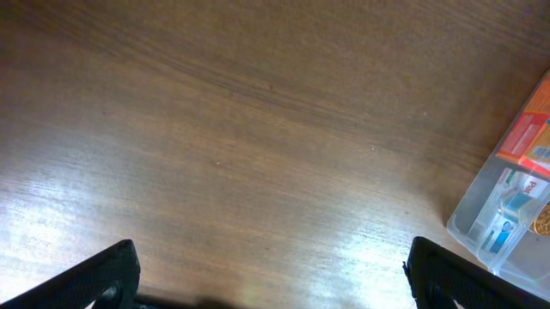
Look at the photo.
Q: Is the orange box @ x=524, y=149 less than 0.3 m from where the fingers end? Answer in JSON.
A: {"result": false}
